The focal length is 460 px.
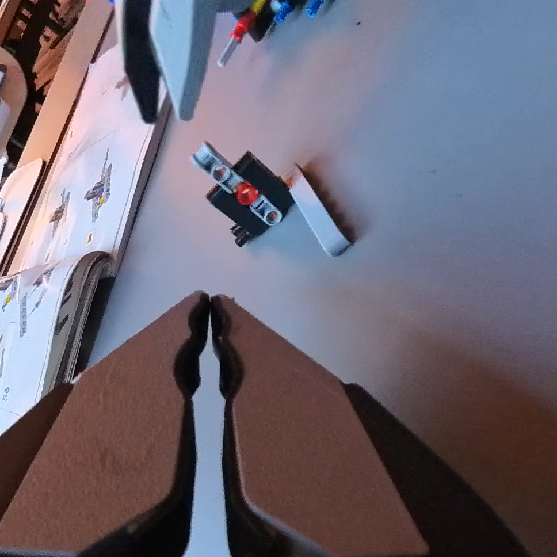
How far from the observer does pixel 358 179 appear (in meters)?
0.19

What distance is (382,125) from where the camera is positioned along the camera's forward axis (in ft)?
0.63

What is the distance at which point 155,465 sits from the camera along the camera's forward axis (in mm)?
72

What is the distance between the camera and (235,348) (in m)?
0.10

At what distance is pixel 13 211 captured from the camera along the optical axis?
52.8 centimetres

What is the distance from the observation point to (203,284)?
22.3 cm

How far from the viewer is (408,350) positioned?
5.61 inches
